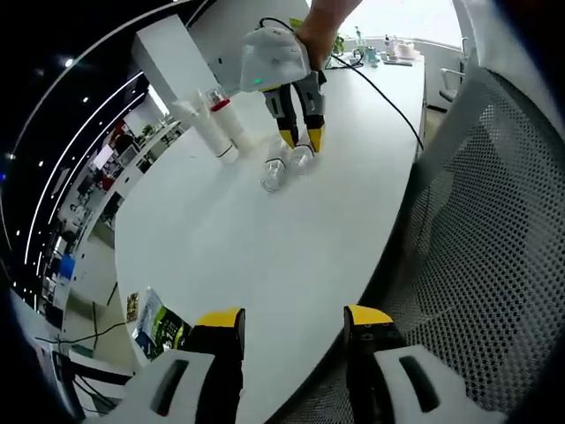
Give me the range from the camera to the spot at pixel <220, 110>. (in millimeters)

Roughly 299 millimeters

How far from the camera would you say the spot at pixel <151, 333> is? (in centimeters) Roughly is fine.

Roughly 20 centimeters

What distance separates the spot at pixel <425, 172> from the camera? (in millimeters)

Roughly 191 millimeters

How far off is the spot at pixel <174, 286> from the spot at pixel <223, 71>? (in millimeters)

Roughly 3637 millimeters

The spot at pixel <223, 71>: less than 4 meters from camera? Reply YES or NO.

YES

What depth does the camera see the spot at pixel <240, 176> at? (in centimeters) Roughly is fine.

Roughly 33 centimeters

